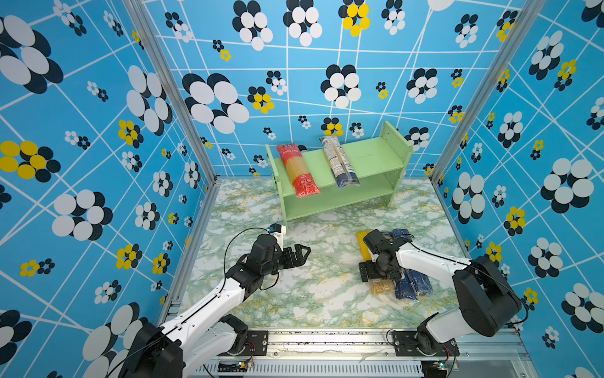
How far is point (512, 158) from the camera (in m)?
0.789
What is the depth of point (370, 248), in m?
0.767
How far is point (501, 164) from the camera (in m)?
0.836
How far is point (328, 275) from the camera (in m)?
0.898
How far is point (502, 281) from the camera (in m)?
0.461
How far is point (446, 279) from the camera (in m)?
0.505
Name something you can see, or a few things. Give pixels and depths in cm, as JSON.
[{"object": "red spaghetti package", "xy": [305, 184], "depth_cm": 76.8}]
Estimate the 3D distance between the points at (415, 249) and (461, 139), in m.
0.709
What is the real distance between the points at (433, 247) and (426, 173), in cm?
44.5
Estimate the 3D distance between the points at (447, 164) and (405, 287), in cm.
67.1
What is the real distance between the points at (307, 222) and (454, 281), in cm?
66.2
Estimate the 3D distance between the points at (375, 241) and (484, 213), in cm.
53.1
